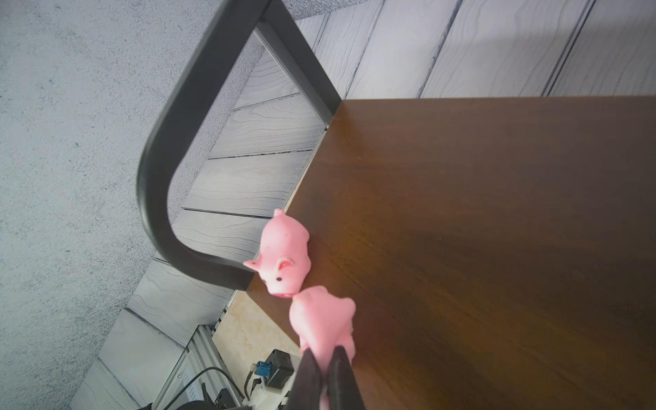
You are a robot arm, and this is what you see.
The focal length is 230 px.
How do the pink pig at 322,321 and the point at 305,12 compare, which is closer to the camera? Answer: the pink pig at 322,321
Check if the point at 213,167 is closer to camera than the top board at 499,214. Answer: no
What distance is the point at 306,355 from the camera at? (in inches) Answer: 3.3 in
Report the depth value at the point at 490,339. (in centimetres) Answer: 9.0 cm
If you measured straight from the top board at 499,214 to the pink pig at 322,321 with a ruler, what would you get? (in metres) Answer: 0.090 m
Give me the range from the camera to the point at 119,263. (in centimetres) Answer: 48.2 cm
